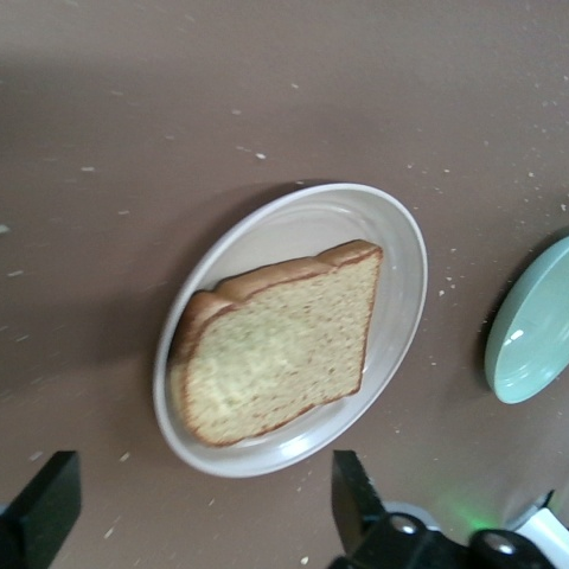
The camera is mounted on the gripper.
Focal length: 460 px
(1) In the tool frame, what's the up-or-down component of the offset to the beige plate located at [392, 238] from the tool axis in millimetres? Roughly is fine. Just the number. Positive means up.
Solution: 83
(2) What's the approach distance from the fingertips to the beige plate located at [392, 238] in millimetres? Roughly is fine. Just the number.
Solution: 139
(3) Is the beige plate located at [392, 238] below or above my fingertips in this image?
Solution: above
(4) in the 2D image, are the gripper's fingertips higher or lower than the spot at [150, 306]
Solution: lower
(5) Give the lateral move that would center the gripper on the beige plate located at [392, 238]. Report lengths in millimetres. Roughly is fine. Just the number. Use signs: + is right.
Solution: 111
